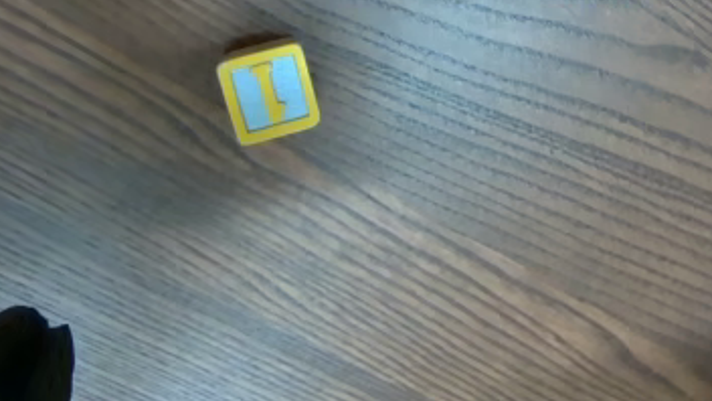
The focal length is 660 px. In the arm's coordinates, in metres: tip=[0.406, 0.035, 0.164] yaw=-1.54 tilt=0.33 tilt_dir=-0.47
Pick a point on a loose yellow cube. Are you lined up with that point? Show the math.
Loose yellow cube: at (268, 92)
Where the gripper would land: (300, 130)
Error right in the picture: about -0.012 m
Error up in the picture: about 0.020 m
Picture right, in the arm's axes = (cos(yaw), sin(yaw)) = (cos(-1.54), sin(-1.54)) = (0.031, -1.000)
Picture up, in the arm's axes = (-sin(yaw), cos(yaw)) = (1.000, 0.031)
Move = error right * picture right + error up * picture up = -0.012 * (0.031, -1.000) + 0.020 * (1.000, 0.031) = (0.020, 0.013) m
Target = tip + move = (0.406, 0.035) + (0.020, 0.013) = (0.426, 0.048) m
Length of the move = sqrt(0.020^2 + 0.013^2) = 0.024 m
Lined up (within 0.02 m)? 0.024 >= 0.02, so no
